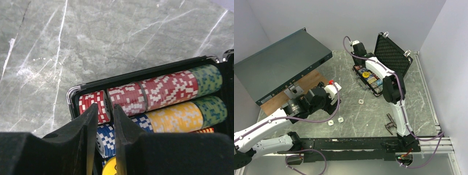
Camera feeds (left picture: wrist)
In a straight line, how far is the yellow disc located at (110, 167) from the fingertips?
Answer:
Roughly 9.2 cm.
